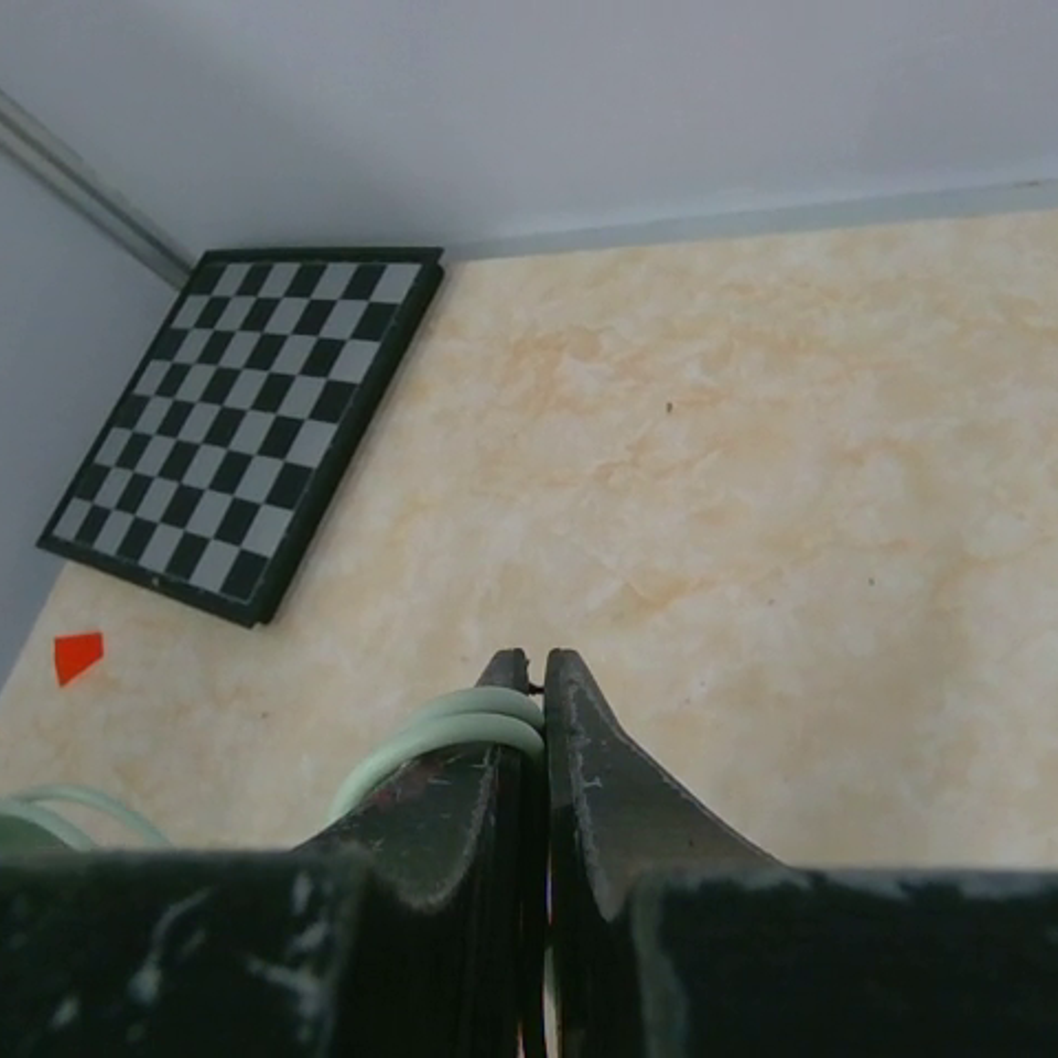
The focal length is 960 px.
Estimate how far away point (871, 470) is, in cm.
49.7
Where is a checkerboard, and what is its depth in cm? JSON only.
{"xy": [199, 494], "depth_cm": 73.8}
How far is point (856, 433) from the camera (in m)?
0.511
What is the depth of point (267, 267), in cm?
83.3
